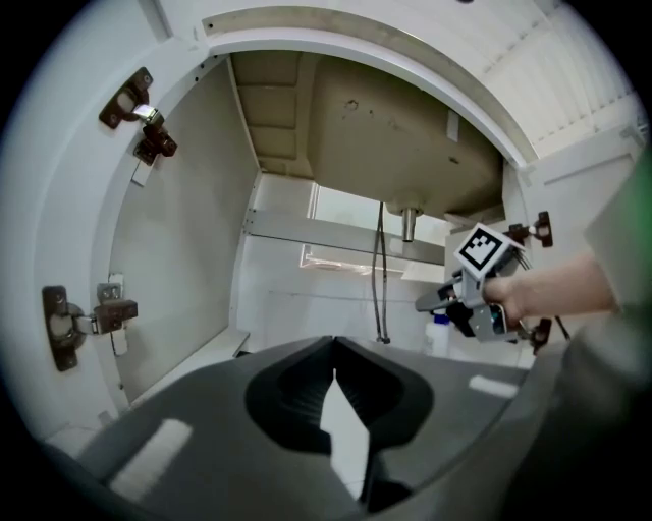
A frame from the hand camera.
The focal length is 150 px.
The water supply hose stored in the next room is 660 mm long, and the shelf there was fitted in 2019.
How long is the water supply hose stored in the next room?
The hose is 660 mm long.

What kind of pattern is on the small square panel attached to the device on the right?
A black and white square-grid marker

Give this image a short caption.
Looking inside an under-sink cabinet

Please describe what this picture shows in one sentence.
A wide-angle view into an open white cabinet under a sink, with a dark gripper in the foreground and a person's hand holding another device on the right.

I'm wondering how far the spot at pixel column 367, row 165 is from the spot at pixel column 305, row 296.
~16.5 in

